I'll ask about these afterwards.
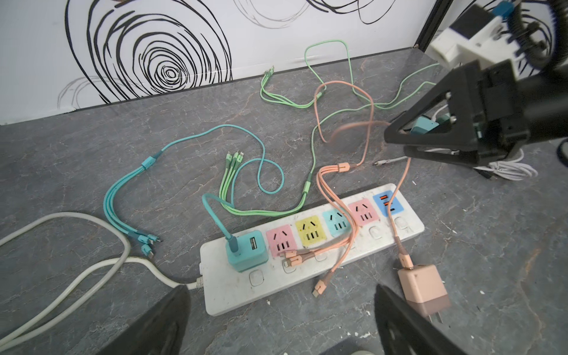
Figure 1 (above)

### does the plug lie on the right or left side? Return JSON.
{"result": "right"}

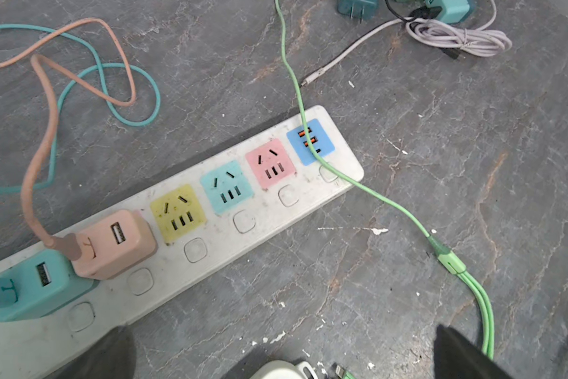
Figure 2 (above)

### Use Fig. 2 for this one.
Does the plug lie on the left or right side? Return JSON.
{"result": "left"}

